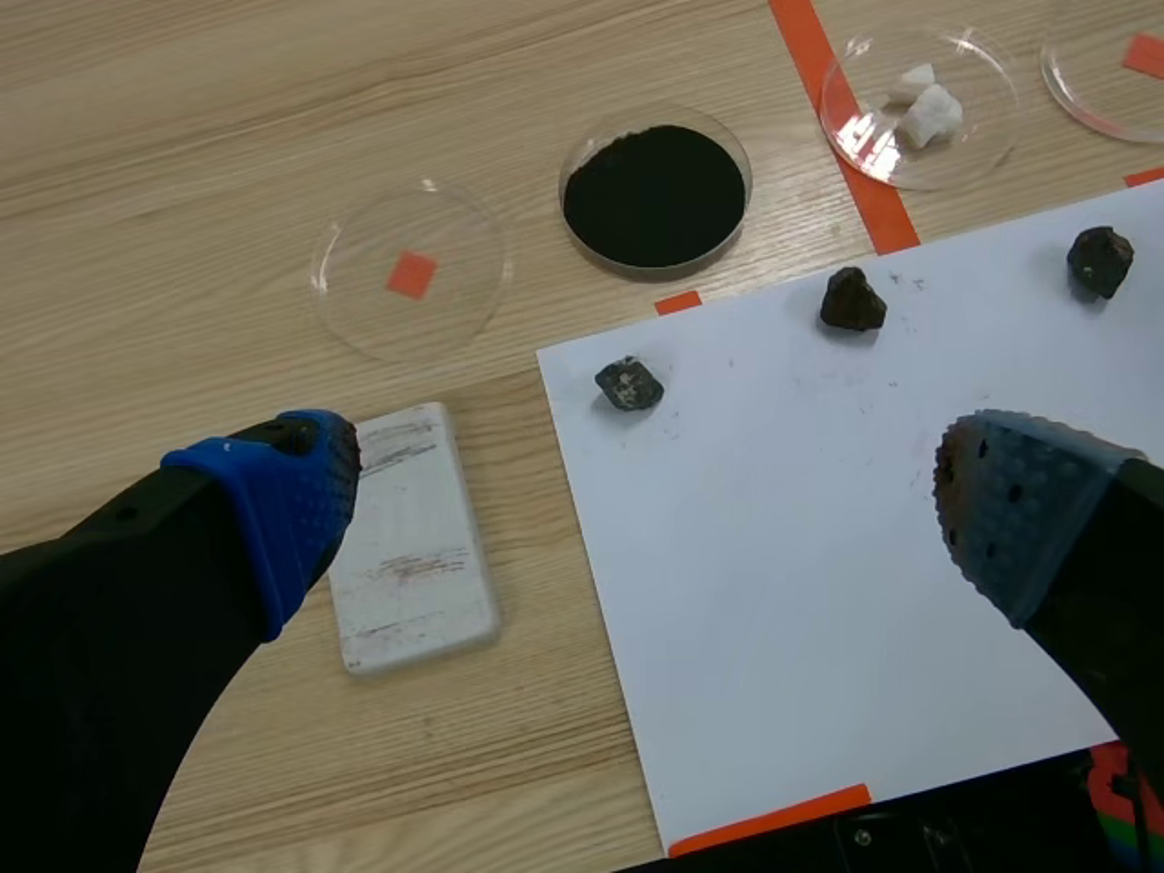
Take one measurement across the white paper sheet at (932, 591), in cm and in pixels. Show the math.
Physical span ≈ 17.5 cm
Edge pixels: (866, 334), (979, 773)
Span in pixels = √((979 − 866)² + (773 − 334)²) = 453 px
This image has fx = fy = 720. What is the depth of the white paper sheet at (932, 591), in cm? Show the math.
Depth = focal length × physical span / span in pixels = 720 × 17.5 / 453 = 27.8 cm
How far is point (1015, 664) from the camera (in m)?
0.264
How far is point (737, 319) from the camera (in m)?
0.313
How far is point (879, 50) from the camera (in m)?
0.346
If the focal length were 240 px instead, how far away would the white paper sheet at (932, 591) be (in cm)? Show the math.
Depth = focal length × physical span / span in pixels = 240 × 17.5 / 453 = 9.3 cm
